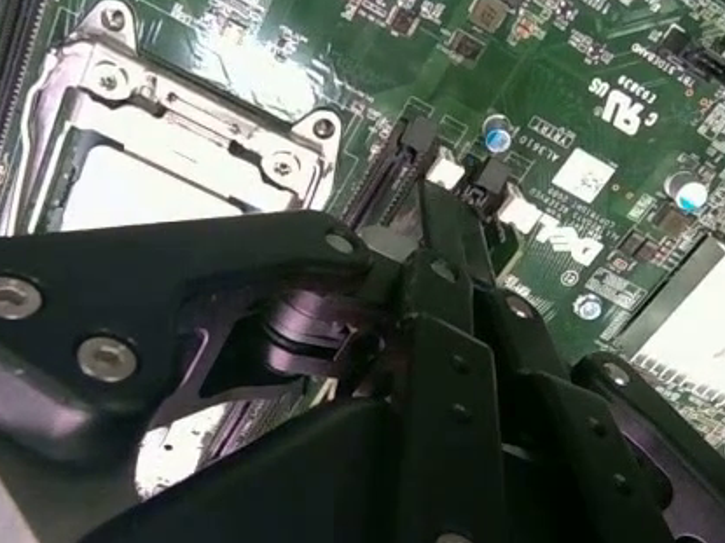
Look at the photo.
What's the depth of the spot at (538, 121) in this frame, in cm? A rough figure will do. Roughly 18 cm.
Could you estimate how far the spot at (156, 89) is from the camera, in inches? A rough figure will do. Depth: 7 in.
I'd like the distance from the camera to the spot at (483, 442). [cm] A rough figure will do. Close to 8 cm.
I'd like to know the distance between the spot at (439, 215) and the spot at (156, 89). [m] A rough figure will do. That's roughly 0.08 m.
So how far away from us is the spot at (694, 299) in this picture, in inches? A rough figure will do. The camera is 7 in from the spot at (694, 299).
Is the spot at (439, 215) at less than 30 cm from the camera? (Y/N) Y.
